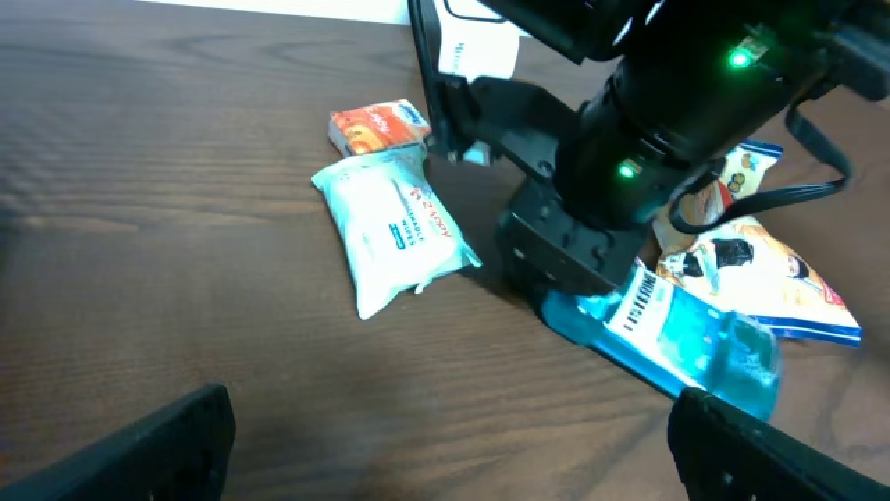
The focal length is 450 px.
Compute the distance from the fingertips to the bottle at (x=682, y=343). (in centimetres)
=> 23.0cm
